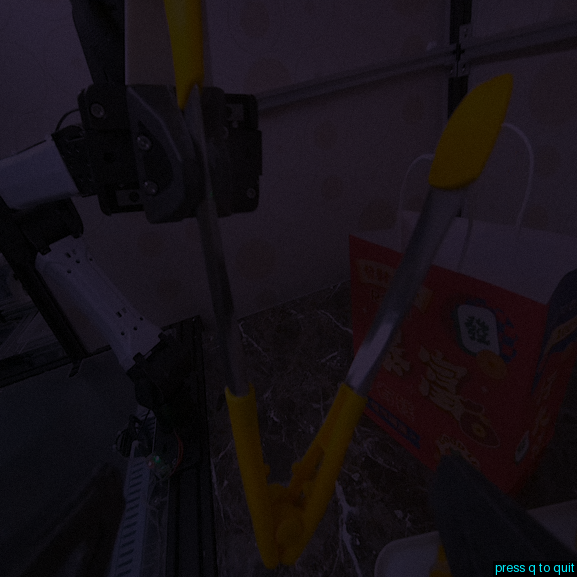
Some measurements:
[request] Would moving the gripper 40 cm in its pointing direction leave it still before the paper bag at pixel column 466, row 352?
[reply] No.
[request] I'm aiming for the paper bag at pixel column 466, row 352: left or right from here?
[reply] Right.
